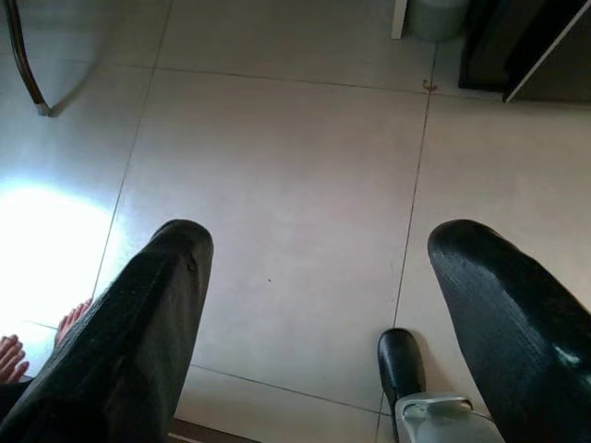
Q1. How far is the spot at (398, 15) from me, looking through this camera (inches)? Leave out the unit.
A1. 25.8

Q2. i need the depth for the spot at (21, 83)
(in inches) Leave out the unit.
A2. 33.7

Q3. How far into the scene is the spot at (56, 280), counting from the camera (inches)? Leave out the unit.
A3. 29.5

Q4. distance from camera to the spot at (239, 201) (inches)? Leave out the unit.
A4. 27.9

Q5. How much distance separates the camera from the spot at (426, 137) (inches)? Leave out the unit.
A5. 26.5

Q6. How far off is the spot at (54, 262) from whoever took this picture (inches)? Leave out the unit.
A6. 29.8

